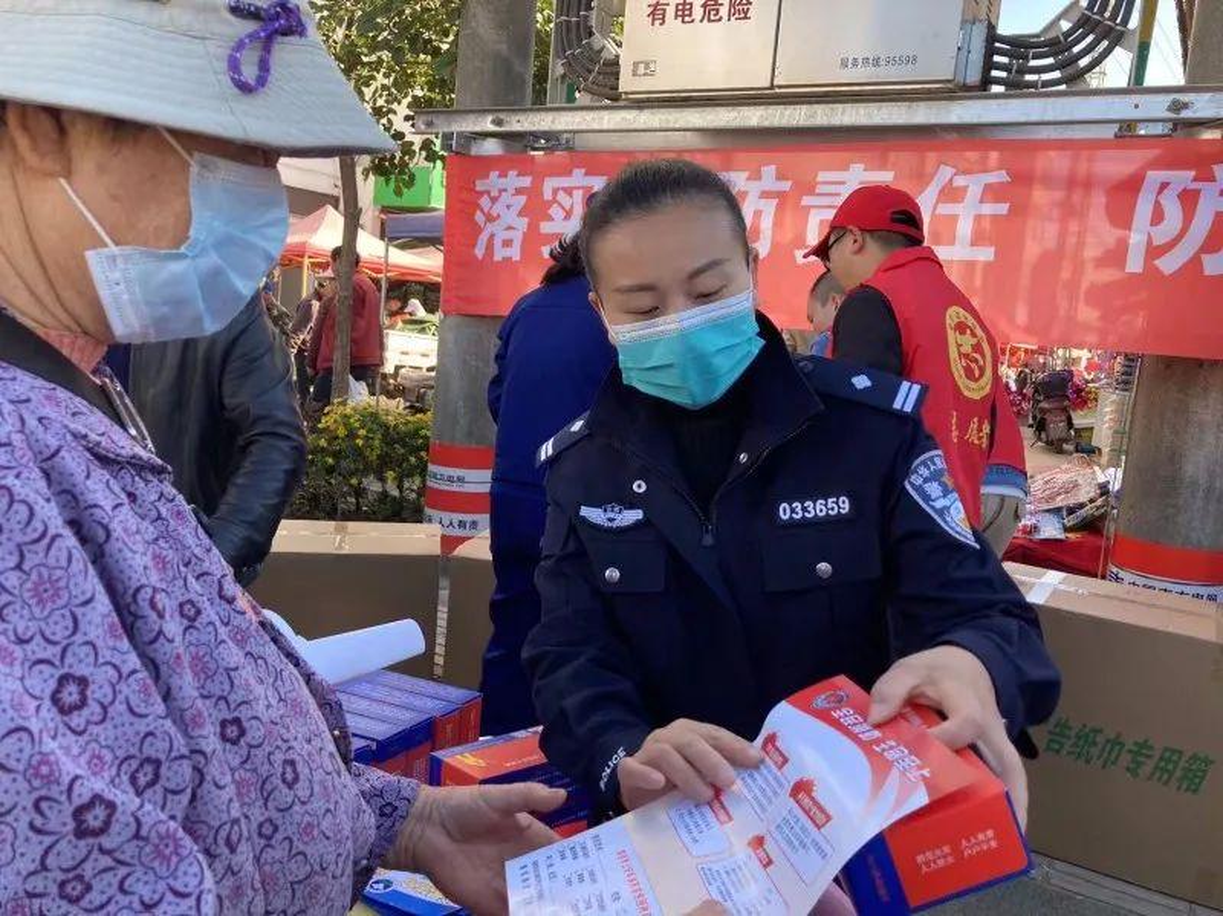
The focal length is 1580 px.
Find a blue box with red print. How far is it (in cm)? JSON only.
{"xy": [511, 769], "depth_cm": 179.1}
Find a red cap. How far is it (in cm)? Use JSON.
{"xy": [873, 214], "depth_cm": 241.1}
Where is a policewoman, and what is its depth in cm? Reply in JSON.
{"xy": [749, 528], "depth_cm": 153.8}
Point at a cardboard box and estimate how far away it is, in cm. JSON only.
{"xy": [353, 578], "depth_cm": 251.3}
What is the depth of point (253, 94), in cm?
117.9
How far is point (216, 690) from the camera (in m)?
1.16
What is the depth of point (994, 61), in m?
3.03
